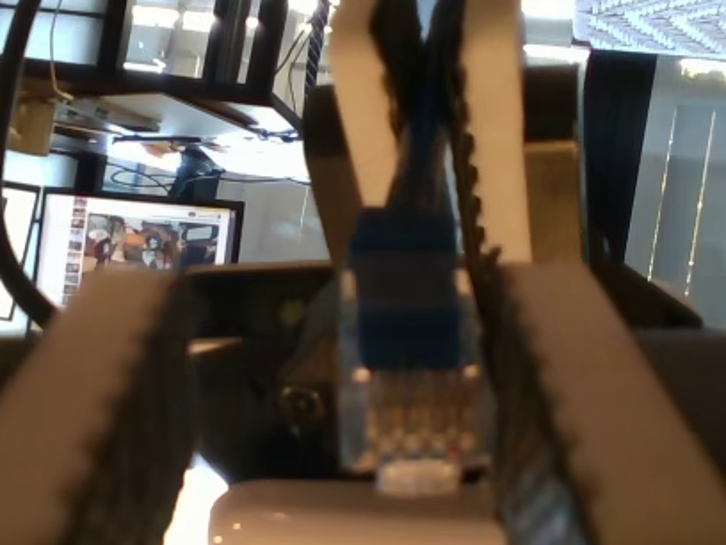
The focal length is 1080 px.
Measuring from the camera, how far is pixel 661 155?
299.6cm

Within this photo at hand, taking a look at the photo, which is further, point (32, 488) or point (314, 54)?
point (314, 54)

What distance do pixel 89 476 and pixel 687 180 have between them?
119.50 inches

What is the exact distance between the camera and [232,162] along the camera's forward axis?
6.794ft

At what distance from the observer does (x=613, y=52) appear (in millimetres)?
2332

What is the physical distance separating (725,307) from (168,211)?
5.309 ft

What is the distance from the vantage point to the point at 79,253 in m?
2.081

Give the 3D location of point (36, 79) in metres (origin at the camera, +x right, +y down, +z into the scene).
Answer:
(-0.535, -0.316, 1.786)

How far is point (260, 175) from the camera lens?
213.2 centimetres

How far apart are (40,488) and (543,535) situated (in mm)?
38

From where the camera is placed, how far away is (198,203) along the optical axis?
2.002m

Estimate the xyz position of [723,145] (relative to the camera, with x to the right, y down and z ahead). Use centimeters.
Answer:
(97.2, -34.2, 295.9)

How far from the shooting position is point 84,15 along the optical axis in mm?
2523

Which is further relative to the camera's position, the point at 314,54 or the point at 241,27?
the point at 241,27

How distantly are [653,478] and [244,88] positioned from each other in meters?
1.659

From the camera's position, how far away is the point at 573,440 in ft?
0.260

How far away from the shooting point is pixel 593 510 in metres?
0.072

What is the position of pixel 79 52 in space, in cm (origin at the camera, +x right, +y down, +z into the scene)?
(-65.2, -50.4, 250.6)

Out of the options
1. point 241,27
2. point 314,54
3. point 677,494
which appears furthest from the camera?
point 241,27

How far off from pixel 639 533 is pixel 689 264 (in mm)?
3005

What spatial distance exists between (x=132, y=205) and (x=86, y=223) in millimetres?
104

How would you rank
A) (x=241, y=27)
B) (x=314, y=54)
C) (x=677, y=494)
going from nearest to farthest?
(x=677, y=494) → (x=314, y=54) → (x=241, y=27)
